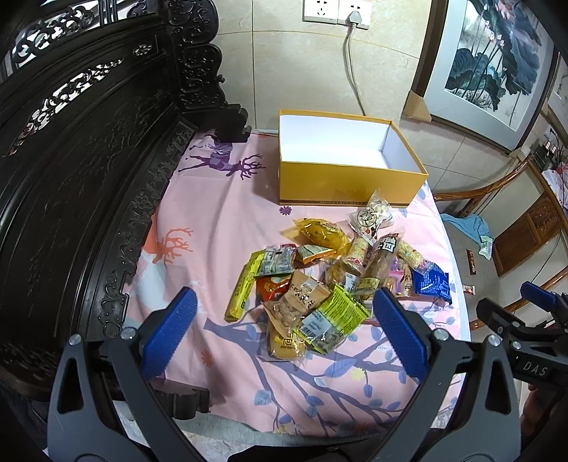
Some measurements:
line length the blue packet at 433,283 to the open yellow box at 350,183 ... 26.1cm.
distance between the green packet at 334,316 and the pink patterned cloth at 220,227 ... 27.9cm.
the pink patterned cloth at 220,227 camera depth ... 43.6cm.
